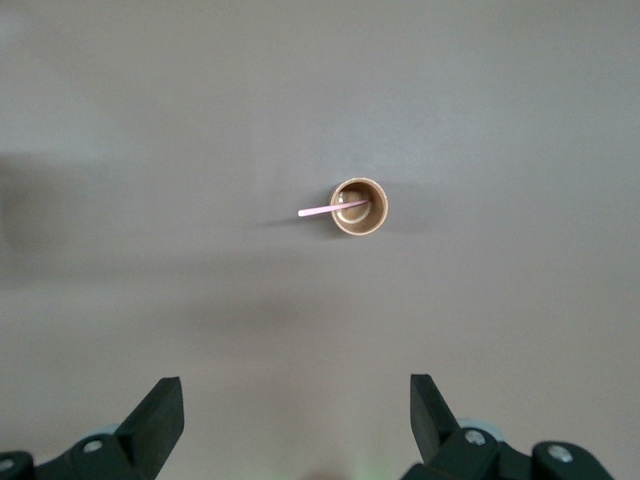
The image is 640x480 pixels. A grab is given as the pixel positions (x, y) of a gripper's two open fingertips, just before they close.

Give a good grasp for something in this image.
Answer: [[328, 191], [355, 237]]

